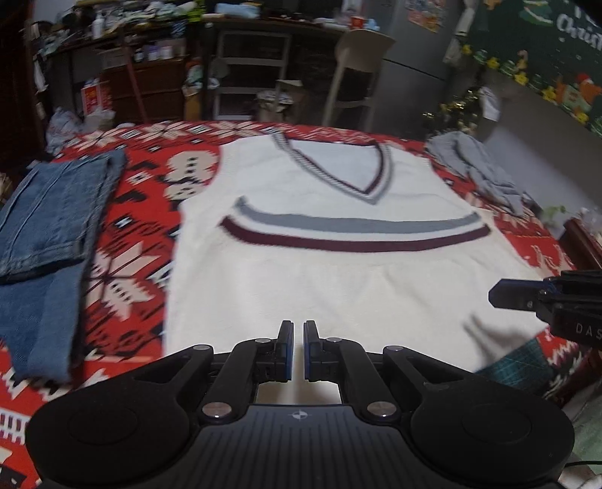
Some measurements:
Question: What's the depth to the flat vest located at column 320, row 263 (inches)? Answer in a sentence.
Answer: The range from the camera to the flat vest located at column 320, row 263 is 9.3 inches.

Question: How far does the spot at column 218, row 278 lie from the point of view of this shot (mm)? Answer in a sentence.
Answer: Seen from the camera, the spot at column 218, row 278 lies at a depth of 212 millimetres.

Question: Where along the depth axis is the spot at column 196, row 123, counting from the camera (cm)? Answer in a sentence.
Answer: The z-distance from the camera to the spot at column 196, row 123 is 43.8 centimetres.

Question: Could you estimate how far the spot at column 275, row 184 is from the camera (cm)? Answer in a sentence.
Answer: Along the camera's viewing axis, the spot at column 275, row 184 is 31.5 centimetres out.

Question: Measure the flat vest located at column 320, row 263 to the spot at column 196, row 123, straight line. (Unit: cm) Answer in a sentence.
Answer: Measured point to point, the flat vest located at column 320, row 263 and the spot at column 196, row 123 are 38.3 centimetres apart.

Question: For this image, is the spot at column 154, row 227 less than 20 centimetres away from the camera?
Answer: No.

